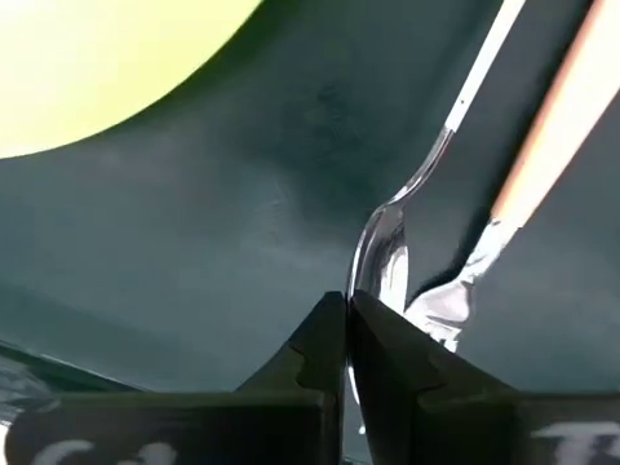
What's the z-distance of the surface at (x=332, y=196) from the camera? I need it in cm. 14.3 centimetres, roughly.
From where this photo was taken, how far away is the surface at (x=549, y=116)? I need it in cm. Looks like 12.4 centimetres.
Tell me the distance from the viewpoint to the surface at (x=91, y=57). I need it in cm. 12.1 centimetres from the camera.
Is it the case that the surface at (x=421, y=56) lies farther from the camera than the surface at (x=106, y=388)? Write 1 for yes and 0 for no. 0
